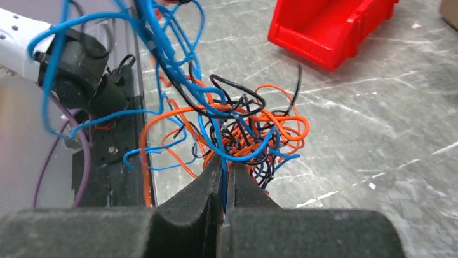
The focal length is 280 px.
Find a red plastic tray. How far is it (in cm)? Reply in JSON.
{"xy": [333, 6], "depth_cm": 46.4}
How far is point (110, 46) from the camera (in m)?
0.556
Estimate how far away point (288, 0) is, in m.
0.402
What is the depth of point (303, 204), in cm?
31.7
